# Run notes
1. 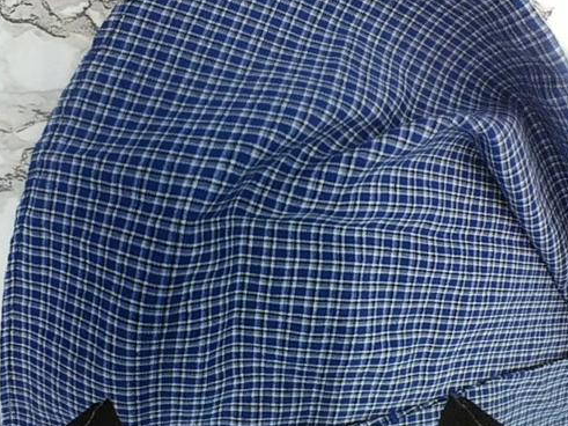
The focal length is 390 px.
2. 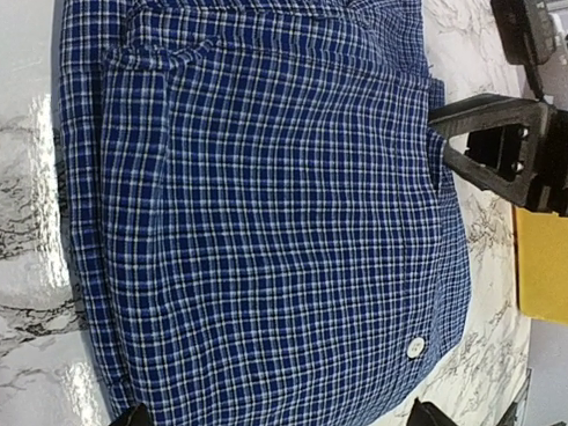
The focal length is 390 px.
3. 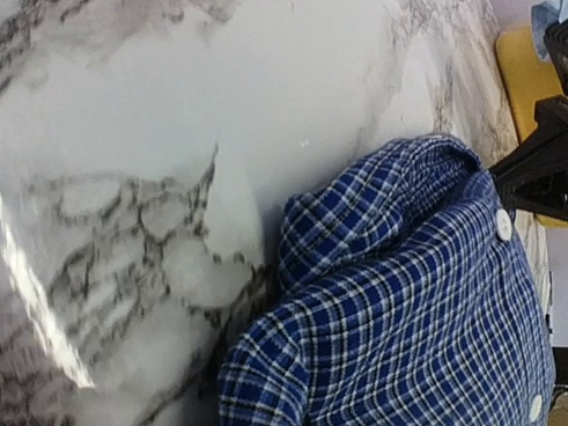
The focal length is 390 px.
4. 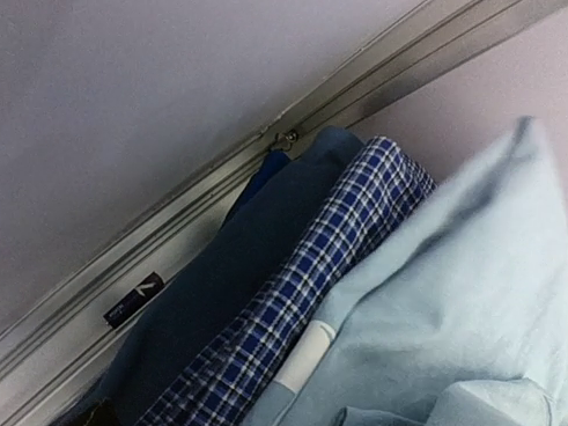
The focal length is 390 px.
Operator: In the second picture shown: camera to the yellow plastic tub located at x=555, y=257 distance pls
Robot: 46.0 centimetres
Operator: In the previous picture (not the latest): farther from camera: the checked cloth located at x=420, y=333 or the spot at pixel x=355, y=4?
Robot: the spot at pixel x=355, y=4
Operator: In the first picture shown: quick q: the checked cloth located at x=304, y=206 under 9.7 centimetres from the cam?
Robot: no
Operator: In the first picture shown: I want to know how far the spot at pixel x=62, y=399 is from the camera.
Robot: 13.2 centimetres
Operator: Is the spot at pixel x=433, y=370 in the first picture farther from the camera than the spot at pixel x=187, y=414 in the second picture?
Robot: yes
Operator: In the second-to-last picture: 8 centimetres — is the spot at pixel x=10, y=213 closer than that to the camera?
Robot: yes
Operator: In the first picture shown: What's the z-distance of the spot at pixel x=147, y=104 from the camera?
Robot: 13.5 centimetres
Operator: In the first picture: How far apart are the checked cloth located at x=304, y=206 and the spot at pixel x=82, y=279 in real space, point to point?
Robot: 8.9 centimetres
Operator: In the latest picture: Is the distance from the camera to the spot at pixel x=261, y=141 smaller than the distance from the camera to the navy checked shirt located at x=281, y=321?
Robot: no
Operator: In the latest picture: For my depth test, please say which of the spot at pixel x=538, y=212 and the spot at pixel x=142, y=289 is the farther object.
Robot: the spot at pixel x=142, y=289
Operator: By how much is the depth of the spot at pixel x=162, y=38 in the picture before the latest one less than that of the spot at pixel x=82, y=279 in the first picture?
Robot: 4.5 centimetres
